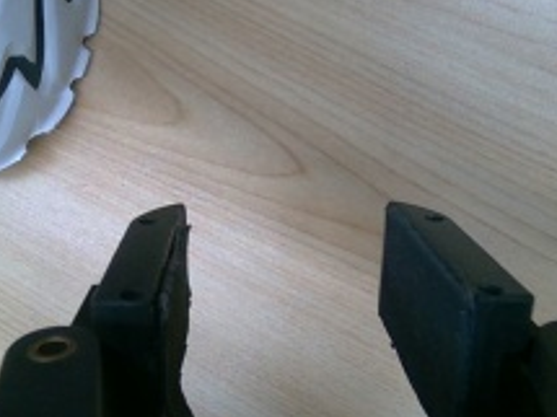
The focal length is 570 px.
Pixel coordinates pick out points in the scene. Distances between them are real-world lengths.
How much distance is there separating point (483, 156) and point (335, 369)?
2.83 inches

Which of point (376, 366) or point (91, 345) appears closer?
point (91, 345)

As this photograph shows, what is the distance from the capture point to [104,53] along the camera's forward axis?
168mm

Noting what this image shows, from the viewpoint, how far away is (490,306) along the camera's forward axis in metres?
0.072

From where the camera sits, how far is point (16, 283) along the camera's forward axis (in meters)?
0.176

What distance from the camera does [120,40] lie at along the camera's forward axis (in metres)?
0.167

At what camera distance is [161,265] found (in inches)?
3.21

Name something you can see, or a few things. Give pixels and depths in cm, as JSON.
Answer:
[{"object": "table", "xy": [418, 53], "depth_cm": 15.7}]

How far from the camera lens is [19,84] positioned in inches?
5.66

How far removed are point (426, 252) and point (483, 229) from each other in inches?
3.11

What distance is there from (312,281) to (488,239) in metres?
0.049

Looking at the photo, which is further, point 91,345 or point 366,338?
point 366,338

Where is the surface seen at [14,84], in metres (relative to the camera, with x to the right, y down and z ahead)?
(-0.069, -0.033, 0.143)

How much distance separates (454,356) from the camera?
7.6 cm

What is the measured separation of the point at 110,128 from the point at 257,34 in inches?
2.07

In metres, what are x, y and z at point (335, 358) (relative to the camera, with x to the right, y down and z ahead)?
(0.016, 0.043, 0.163)

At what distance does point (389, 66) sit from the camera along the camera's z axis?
15.8cm
